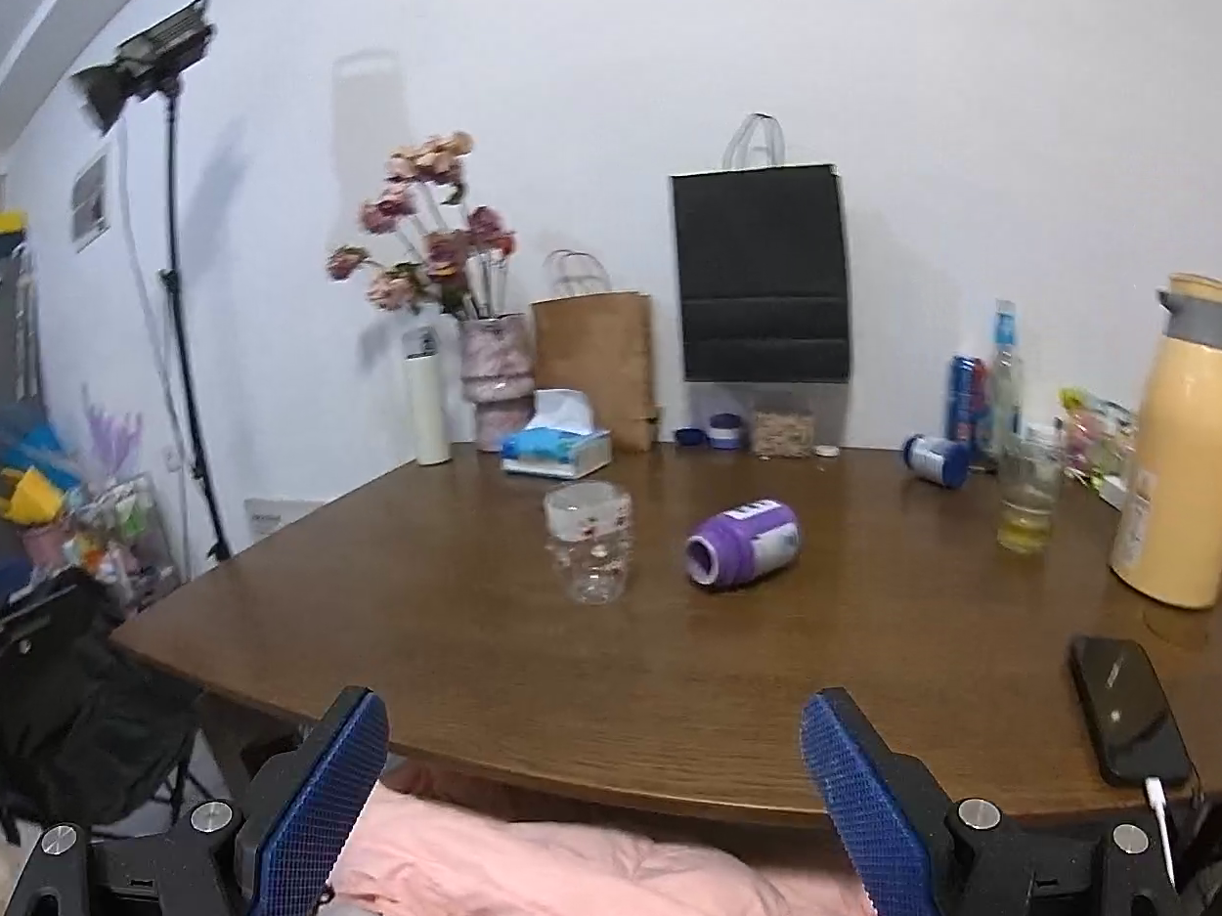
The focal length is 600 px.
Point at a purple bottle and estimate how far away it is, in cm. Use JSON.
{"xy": [753, 539], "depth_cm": 48.9}
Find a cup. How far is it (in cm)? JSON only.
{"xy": [585, 517], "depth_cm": 46.7}
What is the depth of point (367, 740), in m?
0.099
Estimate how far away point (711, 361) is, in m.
0.860
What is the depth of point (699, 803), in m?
0.291
